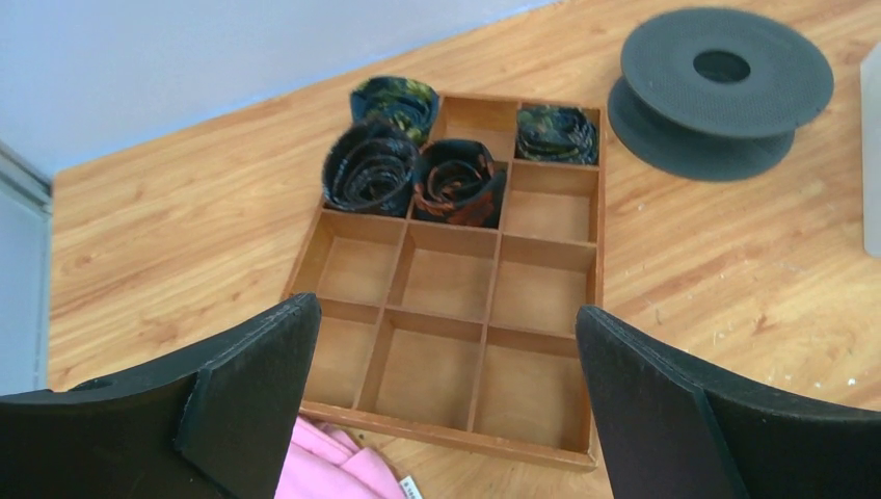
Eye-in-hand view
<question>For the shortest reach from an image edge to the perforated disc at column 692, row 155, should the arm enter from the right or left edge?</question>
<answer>right</answer>
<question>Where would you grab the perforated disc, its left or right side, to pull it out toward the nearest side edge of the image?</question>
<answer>right</answer>
